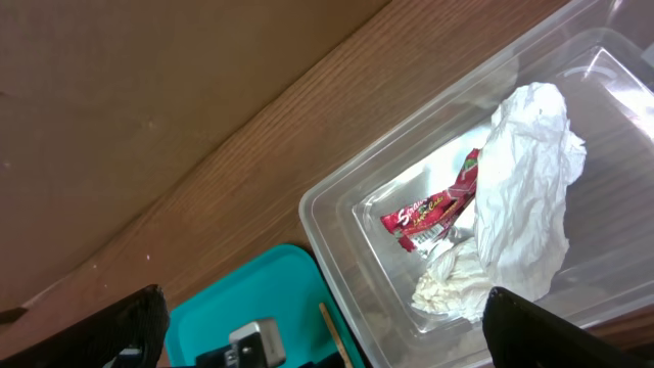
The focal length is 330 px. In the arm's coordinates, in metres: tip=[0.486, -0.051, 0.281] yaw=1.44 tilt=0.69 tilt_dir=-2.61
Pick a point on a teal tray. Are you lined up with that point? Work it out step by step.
Teal tray: at (276, 287)
Going straight down, the gripper lands at: (445, 240)
Offset right in the image ≈ -0.218 m
Offset up in the image ≈ -0.073 m
Image right, in the arm's axes = (cos(yaw), sin(yaw)) = (cos(1.44), sin(1.44)) = (0.130, 0.991)
Image up, in the arm's axes = (-sin(yaw), cos(yaw)) = (-0.991, 0.130)
Move = offset right × image right + offset up × image up = -0.218 × (0.130, 0.991) + (-0.073) × (-0.991, 0.130) = (0.044, -0.226) m
New position = tip + move = (0.486, -0.051) + (0.044, -0.226) = (0.530, -0.277) m
Distance to move = √(0.044² + (-0.226)²) = 0.230 m
Lined up (within 0.02 m)? 0.230 ≥ 0.02, so no
